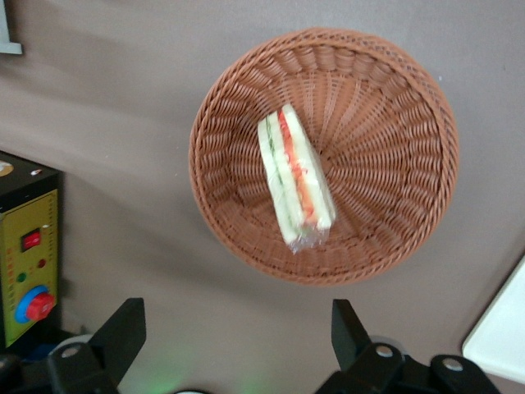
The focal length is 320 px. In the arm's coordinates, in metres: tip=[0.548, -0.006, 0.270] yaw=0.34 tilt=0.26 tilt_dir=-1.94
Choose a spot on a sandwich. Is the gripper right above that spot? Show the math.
Sandwich: pixel (294, 176)
Spot straight below the gripper: (279, 195)
Gap right in the picture ~ 0.015 m
Gap up in the picture ~ 0.017 m
Picture right, in the arm's axes = (cos(yaw), sin(yaw)) = (cos(0.34), sin(0.34)) = (0.943, 0.333)
Picture up, in the arm's axes = (-sin(yaw), cos(yaw)) = (-0.333, 0.943)
Move = gap right * picture right + gap up * picture up = 0.015 * (0.943, 0.333) + 0.017 * (-0.333, 0.943) = (0.008, 0.021) m
Goal = tip + move = (0.548, -0.006) + (0.008, 0.021) = (0.556, 0.015) m
Length of the move = sqrt(0.008**2 + 0.021**2) = 0.022 m
Lined up (within 0.02 m)? 0.022 >= 0.02, so no
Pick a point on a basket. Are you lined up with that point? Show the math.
Basket: pixel (394, 107)
Spot straight below the gripper: (279, 195)
Gap right in the picture ~ 0.118 m
Gap up in the picture ~ 0.079 m
Picture right, in the arm's axes = (cos(yaw), sin(yaw)) = (cos(0.34), sin(0.34)) = (0.943, 0.333)
Picture up, in the arm's axes = (-sin(yaw), cos(yaw)) = (-0.333, 0.943)
Move = gap right * picture right + gap up * picture up = 0.118 * (0.943, 0.333) + 0.079 * (-0.333, 0.943) = (0.085, 0.114) m
Goal = tip + move = (0.548, -0.006) + (0.085, 0.114) = (0.633, 0.108) m
Length of the move = sqrt(0.085**2 + 0.114**2) = 0.142 m
Lined up (within 0.02 m)? 0.142 >= 0.02, so no
